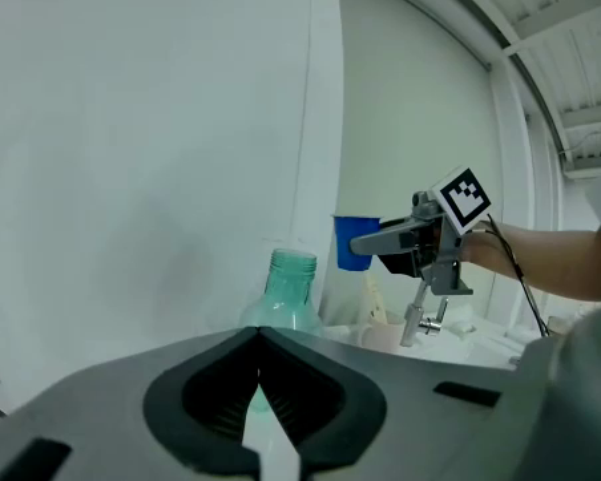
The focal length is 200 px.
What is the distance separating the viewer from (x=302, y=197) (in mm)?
405

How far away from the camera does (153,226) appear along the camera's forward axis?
31.4 centimetres

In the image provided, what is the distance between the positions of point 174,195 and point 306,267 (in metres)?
0.275

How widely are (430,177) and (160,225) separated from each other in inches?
37.01

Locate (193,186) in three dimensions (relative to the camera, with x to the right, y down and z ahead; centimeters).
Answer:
(-19.8, -10.2, 33.2)

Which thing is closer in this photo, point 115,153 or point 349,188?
point 115,153

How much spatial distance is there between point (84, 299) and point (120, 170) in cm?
29.6

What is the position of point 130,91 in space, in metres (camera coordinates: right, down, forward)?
(-0.336, -0.316, 0.257)

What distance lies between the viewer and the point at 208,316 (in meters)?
0.370

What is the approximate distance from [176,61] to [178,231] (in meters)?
0.377

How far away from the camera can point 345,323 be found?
0.672 m

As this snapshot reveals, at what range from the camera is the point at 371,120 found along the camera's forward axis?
25.22 inches

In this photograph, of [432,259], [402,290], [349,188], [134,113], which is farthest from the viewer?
[402,290]

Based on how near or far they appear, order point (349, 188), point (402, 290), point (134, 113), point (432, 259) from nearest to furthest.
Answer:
point (432, 259) → point (134, 113) → point (349, 188) → point (402, 290)

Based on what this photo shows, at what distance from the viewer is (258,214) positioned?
0.381 m

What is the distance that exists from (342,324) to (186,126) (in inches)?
28.25

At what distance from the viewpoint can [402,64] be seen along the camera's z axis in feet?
2.284

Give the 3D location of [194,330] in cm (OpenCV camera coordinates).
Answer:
(-21.3, 19.3, 36.3)

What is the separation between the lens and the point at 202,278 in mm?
358

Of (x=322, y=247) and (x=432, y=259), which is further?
(x=322, y=247)

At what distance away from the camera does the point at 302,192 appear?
40.4 cm

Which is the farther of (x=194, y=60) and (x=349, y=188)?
(x=349, y=188)

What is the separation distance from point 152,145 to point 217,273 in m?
0.287
